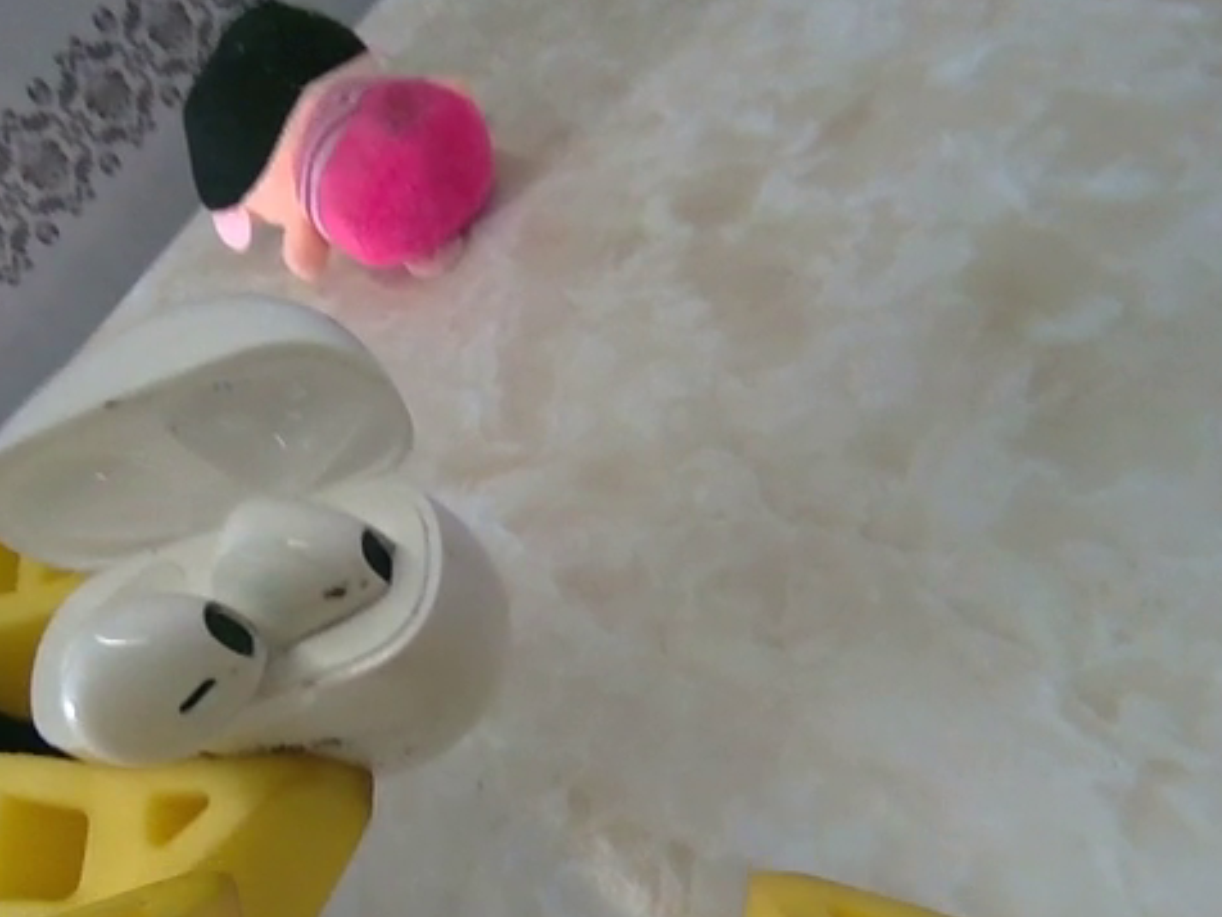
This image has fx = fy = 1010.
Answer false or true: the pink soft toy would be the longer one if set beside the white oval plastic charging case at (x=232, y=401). true
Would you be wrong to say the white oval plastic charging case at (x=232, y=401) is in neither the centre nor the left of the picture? yes
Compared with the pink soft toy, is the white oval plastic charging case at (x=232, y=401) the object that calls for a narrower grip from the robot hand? yes
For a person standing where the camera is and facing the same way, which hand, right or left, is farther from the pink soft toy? right
